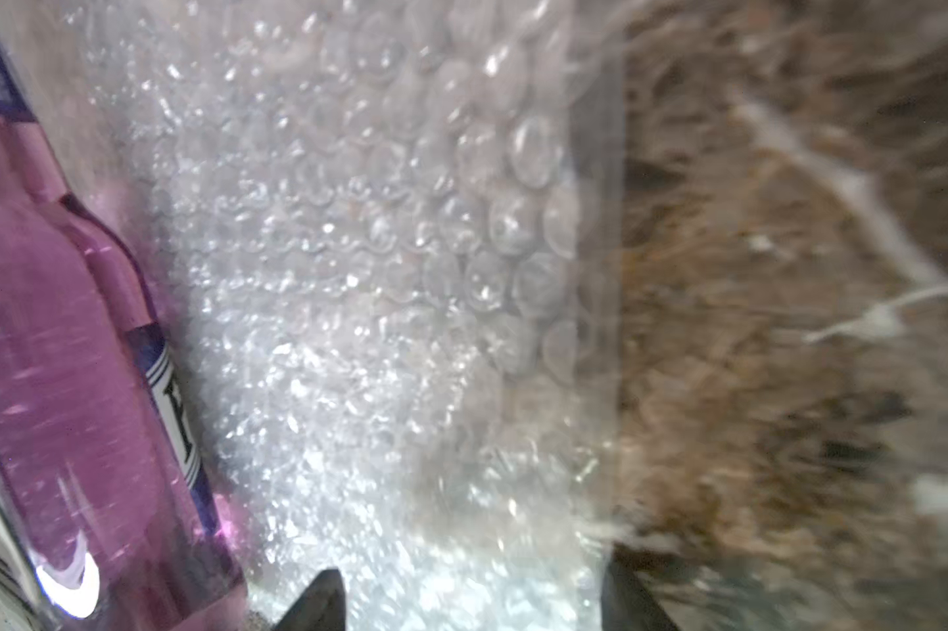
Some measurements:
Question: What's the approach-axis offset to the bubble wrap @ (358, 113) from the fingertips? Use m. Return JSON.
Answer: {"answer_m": 0.037}

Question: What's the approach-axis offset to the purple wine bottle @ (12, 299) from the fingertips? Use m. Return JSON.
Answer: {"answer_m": 0.043}

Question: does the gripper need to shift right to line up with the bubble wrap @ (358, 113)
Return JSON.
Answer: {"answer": false}

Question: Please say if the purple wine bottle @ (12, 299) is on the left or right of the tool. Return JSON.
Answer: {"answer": "left"}

